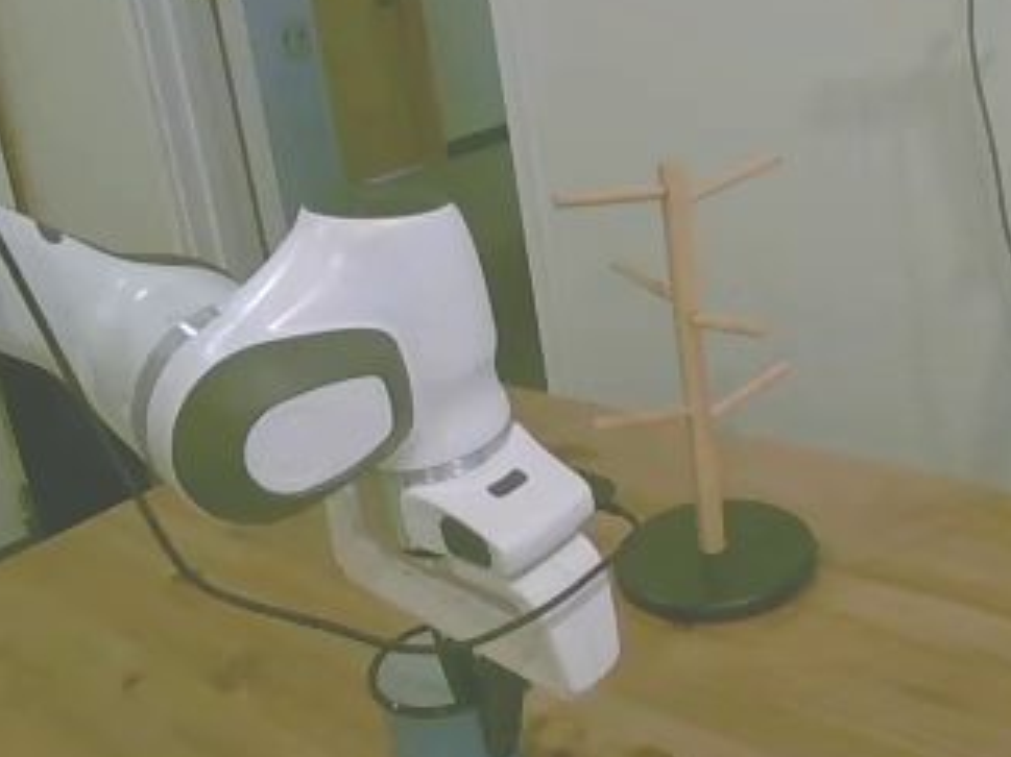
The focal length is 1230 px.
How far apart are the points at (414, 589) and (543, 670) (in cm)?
10.0
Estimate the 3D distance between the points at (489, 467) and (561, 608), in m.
0.076
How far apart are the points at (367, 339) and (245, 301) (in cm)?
5.7
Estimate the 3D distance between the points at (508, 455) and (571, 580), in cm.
7.0
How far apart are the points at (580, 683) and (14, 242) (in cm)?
33.6
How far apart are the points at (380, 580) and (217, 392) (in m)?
0.228
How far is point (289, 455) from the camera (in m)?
0.530
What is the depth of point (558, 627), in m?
0.585
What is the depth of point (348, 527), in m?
0.704
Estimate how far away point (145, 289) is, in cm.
60.4
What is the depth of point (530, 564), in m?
0.581
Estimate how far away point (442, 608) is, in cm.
66.1
